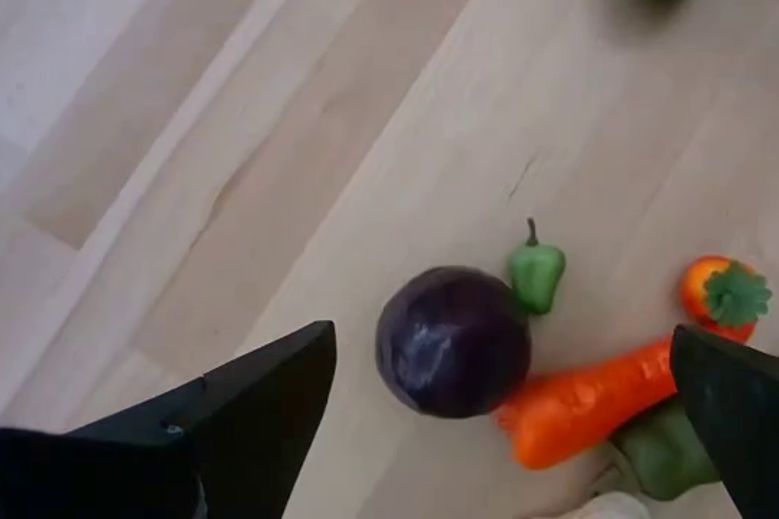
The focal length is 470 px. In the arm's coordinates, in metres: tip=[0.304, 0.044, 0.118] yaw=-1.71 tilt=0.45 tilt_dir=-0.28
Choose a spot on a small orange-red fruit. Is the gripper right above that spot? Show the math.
Small orange-red fruit: at (720, 290)
Spot straight below the gripper: (459, 331)
Error right in the image ≈ 0.129 m
Error up in the image ≈ 0.018 m
Image right, in the arm's axes = (cos(yaw), sin(yaw)) = (cos(-1.71), sin(-1.71)) = (-0.139, -0.990)
Image up, in the arm's axes = (-sin(yaw), cos(yaw)) = (0.990, -0.139)
Move = error right × image right + error up × image up = 0.129 × (-0.139, -0.990) + 0.018 × (0.990, -0.139) = (0.000, -0.130) m
Goal = tip + move = (0.304, 0.044) + (0.000, -0.130) = (0.304, -0.086) m
Length of the move = √(0.000² + (-0.130)²) = 0.130 m
Lined up (within 0.02 m)? 0.130 ≥ 0.02, so no
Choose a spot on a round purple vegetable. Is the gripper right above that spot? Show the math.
Round purple vegetable: at (453, 342)
Spot straight below the gripper: (459, 331)
Error right in the image ≈ -0.002 m
Error up in the image ≈ -0.004 m
Image right, in the arm's axes = (cos(yaw), sin(yaw)) = (cos(-1.71), sin(-1.71)) = (-0.139, -0.990)
Image up, in the arm's axes = (-sin(yaw), cos(yaw)) = (0.990, -0.139)
Move = error right × image right + error up × image up = -0.002 × (-0.139, -0.990) + (-0.004) × (0.990, -0.139) = (-0.004, 0.003) m
Goal = tip + move = (0.304, 0.044) + (-0.004, 0.003) = (0.300, 0.047) m
Length of the move = √((-0.004)² + 0.003²) = 0.005 m
Lined up (within 0.02 m)? 0.005 < 0.02, so yes
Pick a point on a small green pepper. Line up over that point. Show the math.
Small green pepper: at (537, 274)
Spot straight below the gripper: (459, 331)
Error right in the image ≈ 0.040 m
Error up in the image ≈ 0.026 m
Image right, in the arm's axes = (cos(yaw), sin(yaw)) = (cos(-1.71), sin(-1.71)) = (-0.139, -0.990)
Image up, in the arm's axes = (-sin(yaw), cos(yaw)) = (0.990, -0.139)
Move = error right × image right + error up × image up = 0.040 × (-0.139, -0.990) + 0.026 × (0.990, -0.139) = (0.020, -0.043) m
Goal = tip + move = (0.304, 0.044) + (0.020, -0.043) = (0.324, 0.001) m
Length of the move = √(0.020² + (-0.043)²) = 0.047 m
Lined up already (within 0.02 m)? 0.047 ≥ 0.02, so no
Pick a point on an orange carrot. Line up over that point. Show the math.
Orange carrot: at (595, 407)
Spot straight below the gripper: (459, 331)
Error right in the image ≈ 0.062 m
Error up in the image ≈ -0.035 m
Image right, in the arm's axes = (cos(yaw), sin(yaw)) = (cos(-1.71), sin(-1.71)) = (-0.139, -0.990)
Image up, in the arm's axes = (-sin(yaw), cos(yaw)) = (0.990, -0.139)
Move = error right × image right + error up × image up = 0.062 × (-0.139, -0.990) + (-0.035) × (0.990, -0.139) = (-0.043, -0.057) m
Goal = tip + move = (0.304, 0.044) + (-0.043, -0.057) = (0.261, -0.013) m
Length of the move = √((-0.043)² + (-0.057)²) = 0.071 m
Lined up already (within 0.02 m)? 0.071 ≥ 0.02, so no
